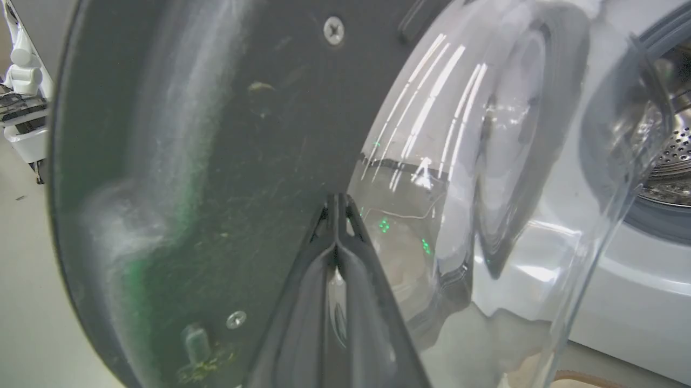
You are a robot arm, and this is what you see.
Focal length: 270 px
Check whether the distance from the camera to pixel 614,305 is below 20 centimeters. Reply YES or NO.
NO

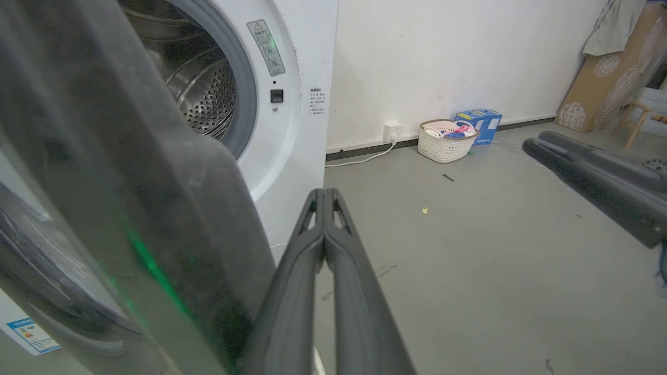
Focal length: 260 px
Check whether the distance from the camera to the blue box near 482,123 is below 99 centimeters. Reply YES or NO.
NO

